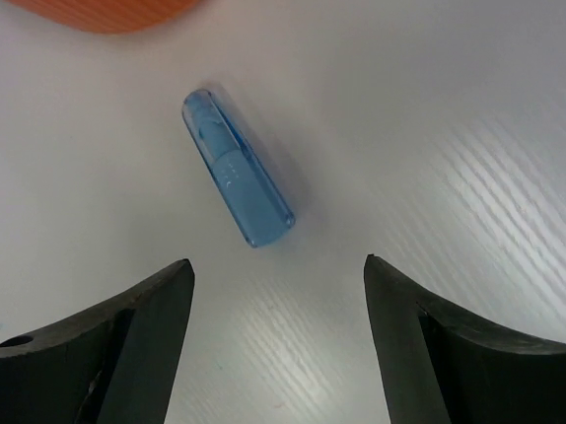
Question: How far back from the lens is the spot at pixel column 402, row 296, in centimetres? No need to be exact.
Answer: Approximately 10 centimetres

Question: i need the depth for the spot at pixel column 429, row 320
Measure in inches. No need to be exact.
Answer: Approximately 3 inches

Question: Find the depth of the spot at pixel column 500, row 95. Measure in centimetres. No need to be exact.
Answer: Approximately 17 centimetres

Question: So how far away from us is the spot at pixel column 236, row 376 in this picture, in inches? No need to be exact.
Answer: Approximately 8 inches

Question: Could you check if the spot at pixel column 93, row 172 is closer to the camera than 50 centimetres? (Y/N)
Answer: Y

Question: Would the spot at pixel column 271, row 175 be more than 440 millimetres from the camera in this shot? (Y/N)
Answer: N

